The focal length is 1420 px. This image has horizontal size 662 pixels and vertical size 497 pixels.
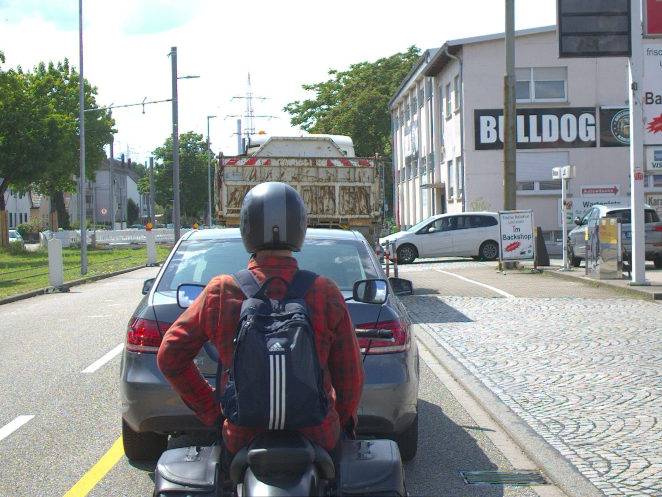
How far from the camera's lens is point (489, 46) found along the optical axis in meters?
49.5

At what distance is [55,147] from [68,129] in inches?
67.6

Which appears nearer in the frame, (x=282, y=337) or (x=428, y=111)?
(x=282, y=337)

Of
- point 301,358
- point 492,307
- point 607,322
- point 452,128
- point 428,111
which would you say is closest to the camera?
point 301,358

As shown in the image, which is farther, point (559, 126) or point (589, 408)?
point (559, 126)

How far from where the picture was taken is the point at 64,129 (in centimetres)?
7448

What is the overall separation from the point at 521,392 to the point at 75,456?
448 cm

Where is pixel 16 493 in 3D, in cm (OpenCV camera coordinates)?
(-178, 137, 801)

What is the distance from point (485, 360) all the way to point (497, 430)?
439 centimetres

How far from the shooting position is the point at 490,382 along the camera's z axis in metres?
13.2

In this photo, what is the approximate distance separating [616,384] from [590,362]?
1.79m

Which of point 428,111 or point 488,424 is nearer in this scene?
point 488,424

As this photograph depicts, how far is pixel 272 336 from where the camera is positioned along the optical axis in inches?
185

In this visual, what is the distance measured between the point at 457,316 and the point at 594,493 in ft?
44.2

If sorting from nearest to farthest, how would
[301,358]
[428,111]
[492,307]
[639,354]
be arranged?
1. [301,358]
2. [639,354]
3. [492,307]
4. [428,111]

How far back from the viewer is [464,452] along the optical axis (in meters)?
9.52

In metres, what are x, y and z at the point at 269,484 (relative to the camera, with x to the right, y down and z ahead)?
(-0.20, 0.75, 4.56)

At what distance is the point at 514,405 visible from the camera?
11.5 m

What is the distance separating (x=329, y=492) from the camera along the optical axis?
4.81 m

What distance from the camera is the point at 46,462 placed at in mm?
8998

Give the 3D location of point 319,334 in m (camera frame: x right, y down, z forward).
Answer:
(-0.04, 0.29, 4.84)

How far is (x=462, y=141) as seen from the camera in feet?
181

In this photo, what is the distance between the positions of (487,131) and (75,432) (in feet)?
132
